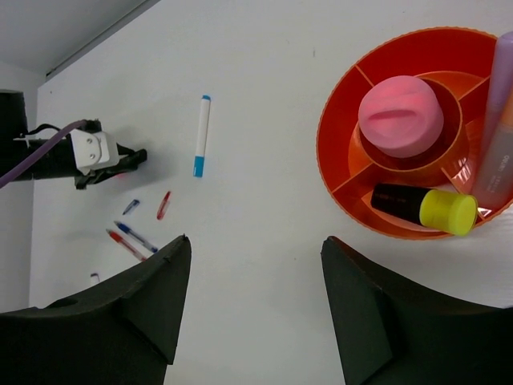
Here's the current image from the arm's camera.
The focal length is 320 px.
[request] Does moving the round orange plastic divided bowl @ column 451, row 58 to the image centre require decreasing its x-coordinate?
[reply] Yes
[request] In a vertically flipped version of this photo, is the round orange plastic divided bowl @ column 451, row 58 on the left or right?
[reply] Right
